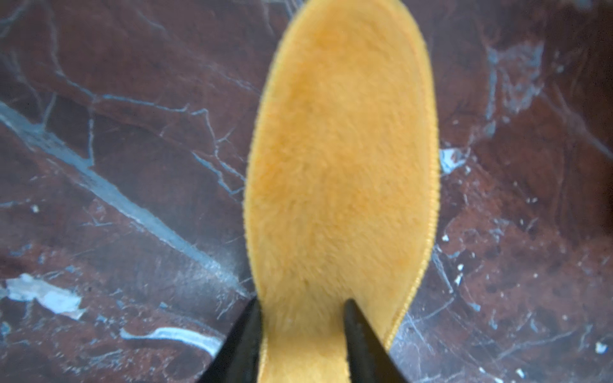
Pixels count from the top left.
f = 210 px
The spot at column 69, row 14 lies at roughly 79 millimetres from the camera.
The spot at column 361, row 284 lies at roughly 87 millimetres from the camera.
Out of the spot at column 277, row 185 and the spot at column 545, row 348, closest to the camera is the spot at column 277, row 185.
The direct distance between the spot at column 277, row 185 and the spot at column 445, row 108 works out to 75 millimetres.
Looking through the camera, the spot at column 378, row 275 is about 87 millimetres away.
The vector from the spot at column 361, row 284 to the spot at column 545, row 348 has a length of 105 millimetres.
The depth at the spot at column 193, row 208 is 90 millimetres.
The distance of the spot at column 193, row 208 from the spot at column 378, row 275 is about 81 millimetres.
